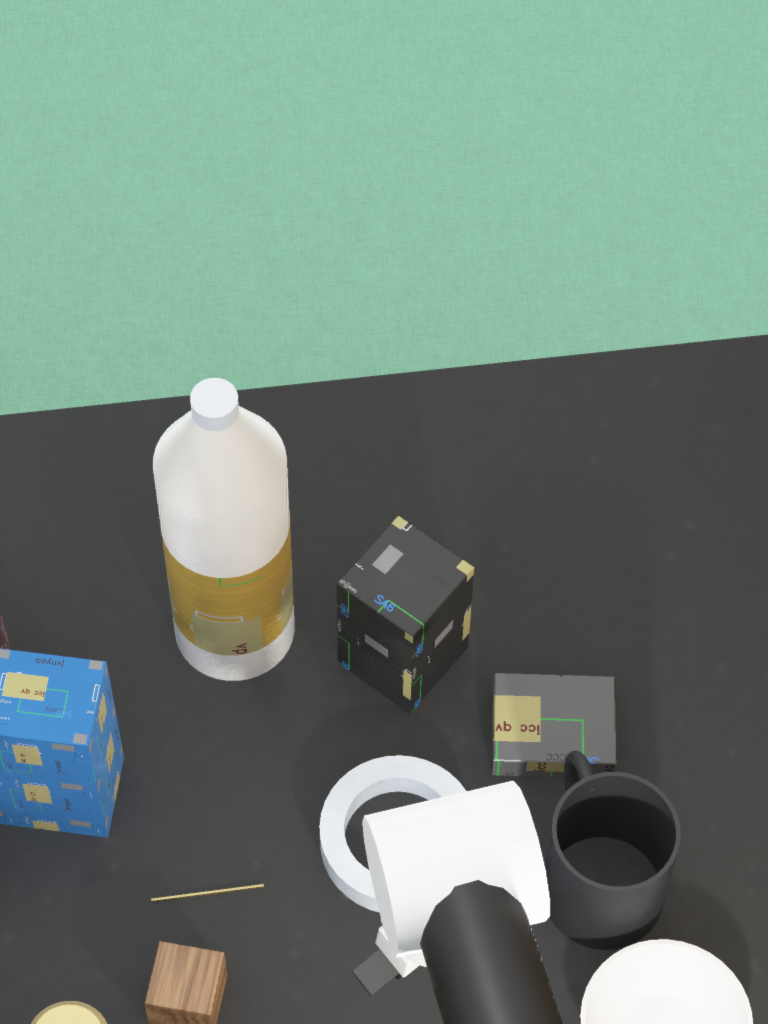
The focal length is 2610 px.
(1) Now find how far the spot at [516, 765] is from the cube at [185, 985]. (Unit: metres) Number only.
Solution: 0.28
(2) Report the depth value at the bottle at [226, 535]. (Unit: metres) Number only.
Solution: 1.71
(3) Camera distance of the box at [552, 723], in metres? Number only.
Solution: 1.85
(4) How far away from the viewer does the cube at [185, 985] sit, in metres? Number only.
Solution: 1.73
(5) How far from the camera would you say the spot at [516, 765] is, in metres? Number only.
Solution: 1.84
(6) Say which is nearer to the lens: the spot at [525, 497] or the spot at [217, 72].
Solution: spot at [525, 497]
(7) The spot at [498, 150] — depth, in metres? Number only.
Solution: 2.98
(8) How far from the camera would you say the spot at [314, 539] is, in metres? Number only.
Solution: 1.95
